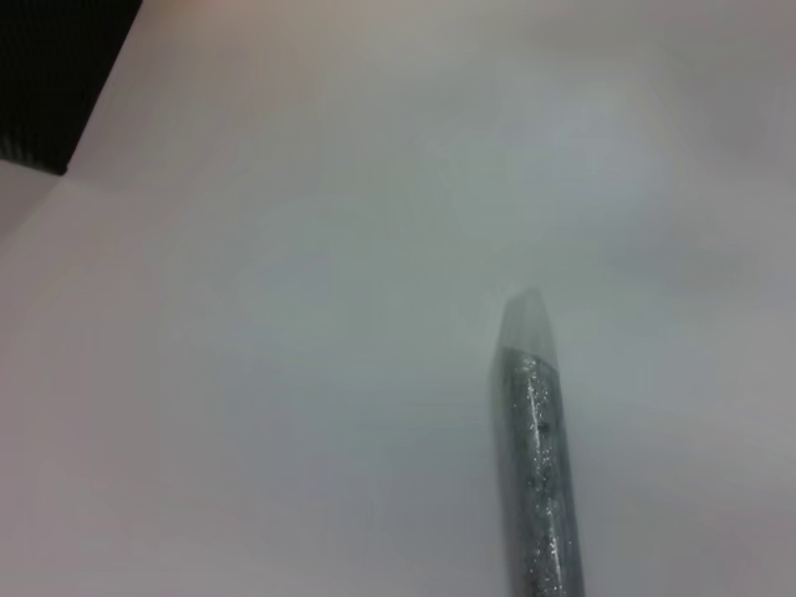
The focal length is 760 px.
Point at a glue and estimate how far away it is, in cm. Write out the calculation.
Position in the image: (537, 460)
Opposite edges: (503, 449), (566, 442)
Apparent size = sqrt((566 - 503)^2 + (449 - 442)^2) = 63 px
Physical size ≈ 1.6 cm
Depth = focal length * physical size / apparent size = 760 * 1.6 / 63 = 19.3 cm
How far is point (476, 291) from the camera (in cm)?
20.8
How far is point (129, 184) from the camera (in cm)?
22.7
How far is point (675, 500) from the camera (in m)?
0.191
